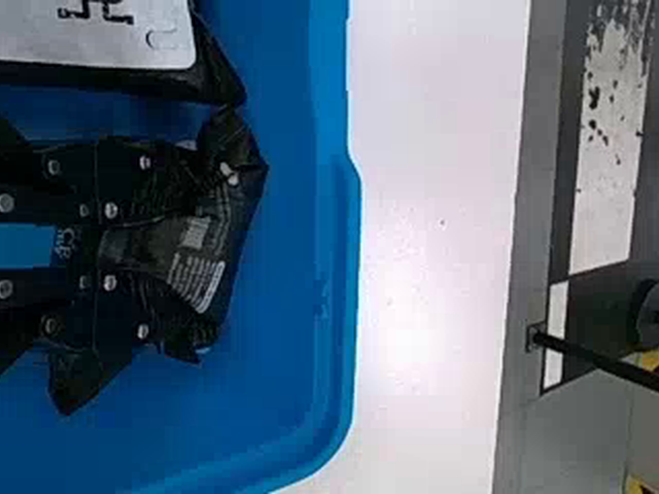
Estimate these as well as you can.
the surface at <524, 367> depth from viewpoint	59.8 inches
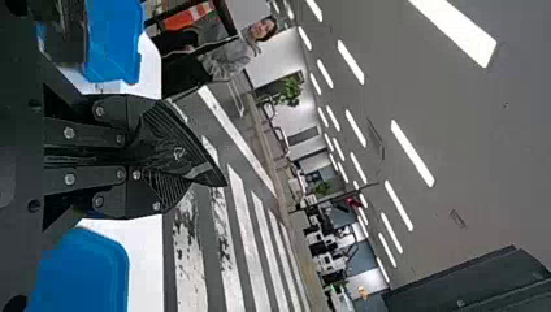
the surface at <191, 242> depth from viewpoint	87.1 inches
